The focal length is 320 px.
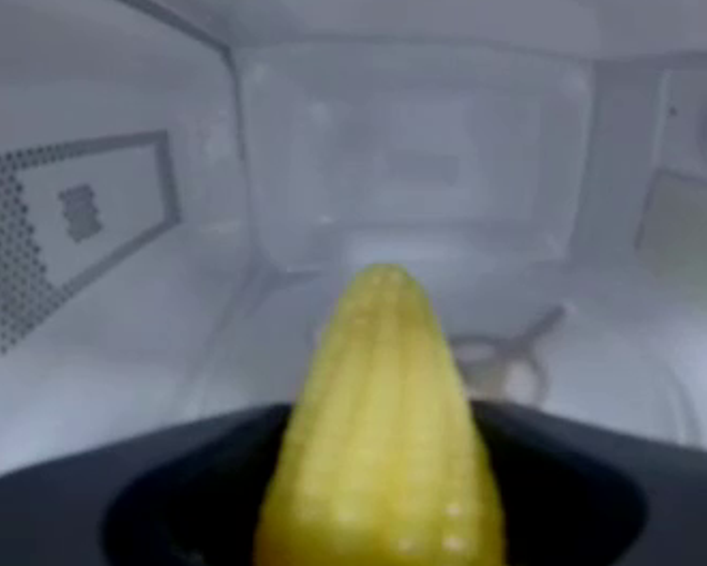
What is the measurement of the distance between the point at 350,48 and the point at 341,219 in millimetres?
129

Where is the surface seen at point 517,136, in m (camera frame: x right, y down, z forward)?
(0.133, -0.118, 0.227)

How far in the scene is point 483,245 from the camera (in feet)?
0.865

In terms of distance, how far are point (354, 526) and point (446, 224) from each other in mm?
233

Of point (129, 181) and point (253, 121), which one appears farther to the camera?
point (253, 121)

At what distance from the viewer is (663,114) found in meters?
0.139

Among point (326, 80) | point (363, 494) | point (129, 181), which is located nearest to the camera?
point (363, 494)

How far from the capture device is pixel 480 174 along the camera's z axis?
0.794 feet

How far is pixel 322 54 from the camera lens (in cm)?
19.5

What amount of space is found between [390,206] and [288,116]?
105 millimetres

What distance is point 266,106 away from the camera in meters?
0.210

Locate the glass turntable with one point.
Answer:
(695, 408)

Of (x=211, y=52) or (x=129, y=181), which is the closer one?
(x=129, y=181)

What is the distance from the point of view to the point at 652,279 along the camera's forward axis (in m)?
0.169

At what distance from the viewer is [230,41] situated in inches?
7.09

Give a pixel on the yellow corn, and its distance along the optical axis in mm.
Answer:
(378, 472), 71 mm

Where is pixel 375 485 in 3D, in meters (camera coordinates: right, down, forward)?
(0.005, 0.047, 0.069)

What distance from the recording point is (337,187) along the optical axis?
0.241 meters

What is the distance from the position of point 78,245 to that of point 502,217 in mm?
282
